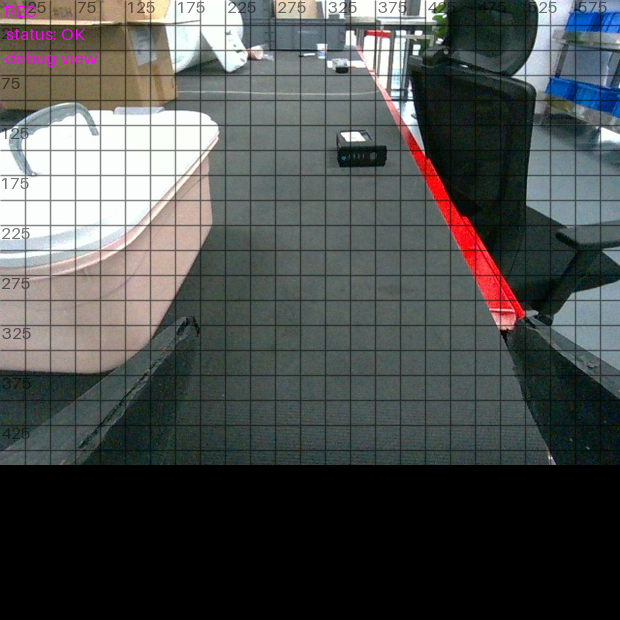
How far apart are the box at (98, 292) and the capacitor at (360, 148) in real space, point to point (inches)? ~24.0 inches.
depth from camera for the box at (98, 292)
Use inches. ~11.2 inches.
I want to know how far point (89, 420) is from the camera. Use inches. ~2.6 inches.
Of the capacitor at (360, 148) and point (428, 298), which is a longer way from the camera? The capacitor at (360, 148).
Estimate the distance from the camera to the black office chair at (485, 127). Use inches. ~34.6 inches.
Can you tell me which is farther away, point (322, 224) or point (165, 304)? Point (322, 224).
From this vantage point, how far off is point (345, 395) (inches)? ~13.3 inches.
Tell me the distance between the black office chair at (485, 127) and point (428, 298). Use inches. ~23.6 inches.
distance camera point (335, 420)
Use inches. ~12.5 inches.
